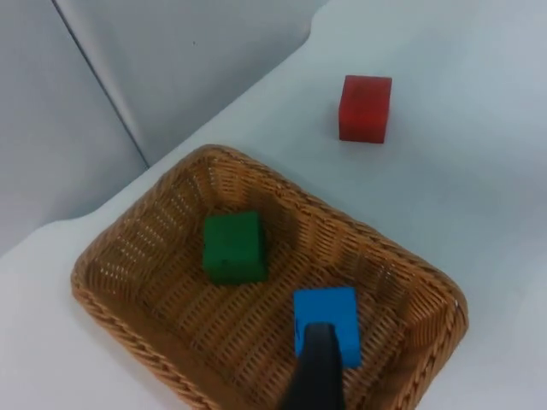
<question>Need to know the nearer one: the spot at pixel (347, 134) or the basket at (282, 190).</question>
<answer>basket at (282, 190)</answer>
<question>Need to know the nearer one: the spot at pixel (132, 139) or the green cube at (232, 248).</question>
<answer>green cube at (232, 248)</answer>
<question>Need to know the nearer one: the spot at pixel (173, 300) or the spot at pixel (505, 114).</question>
<answer>spot at pixel (173, 300)</answer>
<question>Need to know the nearer one: the spot at pixel (166, 178) or the spot at pixel (243, 84).</question>
<answer>spot at pixel (166, 178)</answer>
<question>Tell me the distance from the viewpoint to the spot at pixel (102, 130). (in millimetres)</question>
<answer>548</answer>
<question>Measure the green cube at (232, 248) to the basket at (282, 190), straight line. (in millimetres)</question>
<answer>70</answer>
